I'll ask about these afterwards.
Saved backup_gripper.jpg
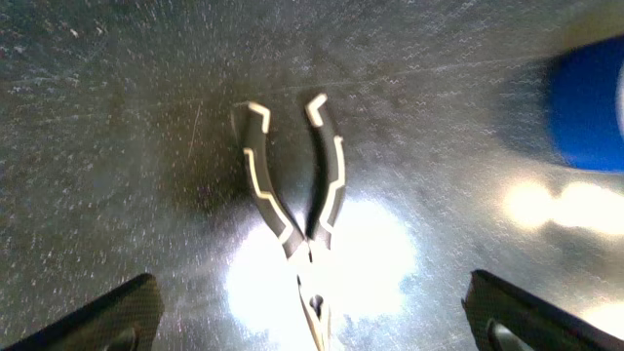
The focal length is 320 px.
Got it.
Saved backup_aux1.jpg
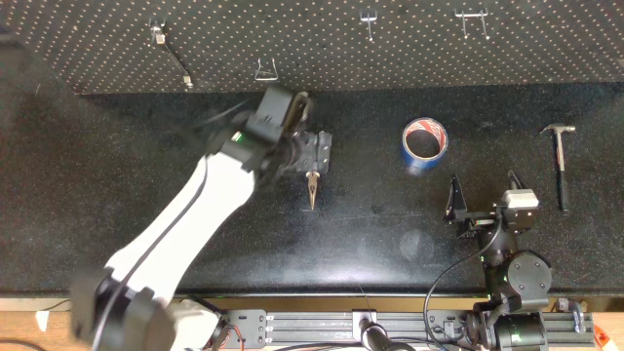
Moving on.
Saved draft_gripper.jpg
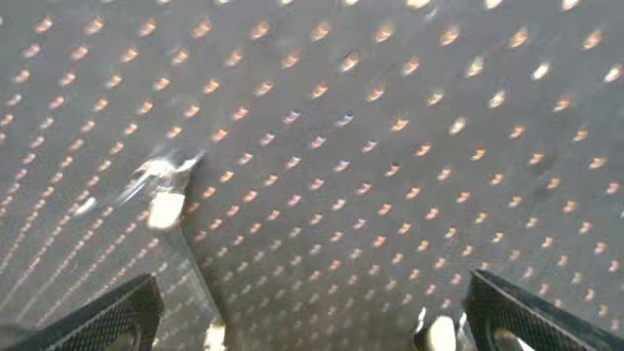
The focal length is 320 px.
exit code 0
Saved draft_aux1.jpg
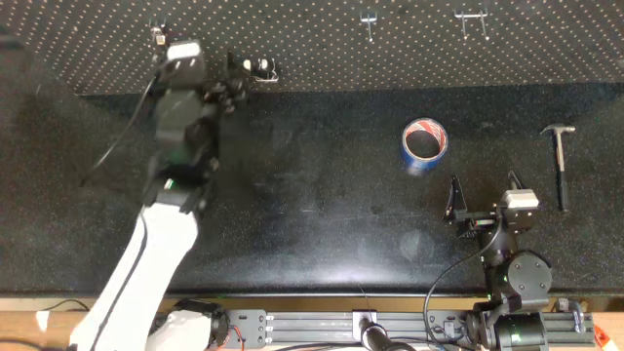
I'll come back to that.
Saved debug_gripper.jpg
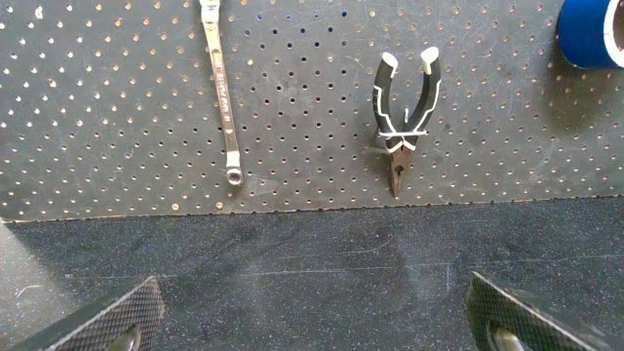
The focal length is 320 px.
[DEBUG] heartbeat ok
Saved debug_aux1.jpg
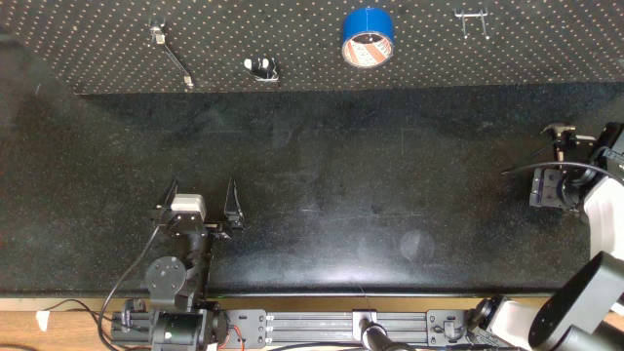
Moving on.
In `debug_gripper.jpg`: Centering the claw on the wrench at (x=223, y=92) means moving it ten centimetres left and one centimetre up.
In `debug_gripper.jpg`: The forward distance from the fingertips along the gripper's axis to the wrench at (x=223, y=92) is twenty-four centimetres.
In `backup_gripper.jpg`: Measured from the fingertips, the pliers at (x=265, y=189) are ten centimetres away.
